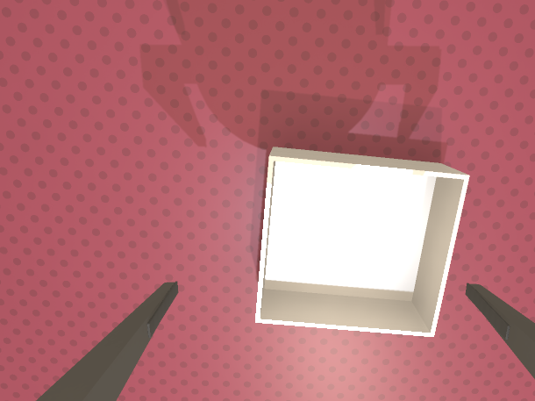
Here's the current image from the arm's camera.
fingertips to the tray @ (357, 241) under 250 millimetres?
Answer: yep
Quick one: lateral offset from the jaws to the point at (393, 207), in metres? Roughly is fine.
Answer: right 0.05
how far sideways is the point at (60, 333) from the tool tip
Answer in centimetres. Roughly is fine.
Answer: left 18
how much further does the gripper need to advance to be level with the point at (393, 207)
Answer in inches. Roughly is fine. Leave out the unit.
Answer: 4
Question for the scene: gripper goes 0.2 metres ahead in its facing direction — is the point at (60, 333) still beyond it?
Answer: nope
